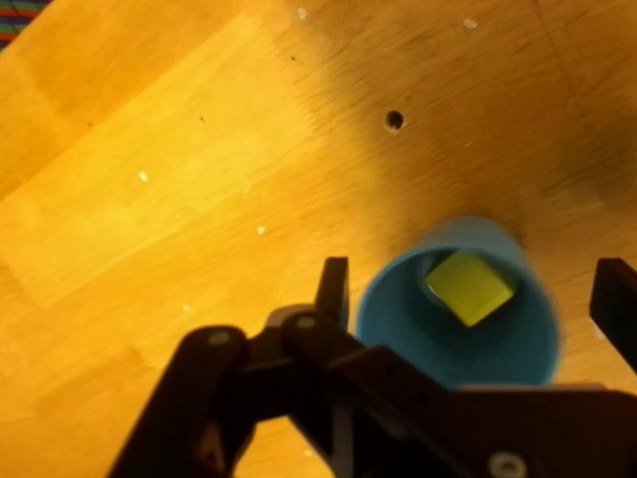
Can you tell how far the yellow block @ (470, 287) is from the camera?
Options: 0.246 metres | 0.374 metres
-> 0.246 metres
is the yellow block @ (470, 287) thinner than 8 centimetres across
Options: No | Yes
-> Yes
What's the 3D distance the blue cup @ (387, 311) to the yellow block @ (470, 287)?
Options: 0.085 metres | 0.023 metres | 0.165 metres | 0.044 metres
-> 0.044 metres
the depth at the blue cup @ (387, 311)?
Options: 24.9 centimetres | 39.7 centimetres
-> 24.9 centimetres
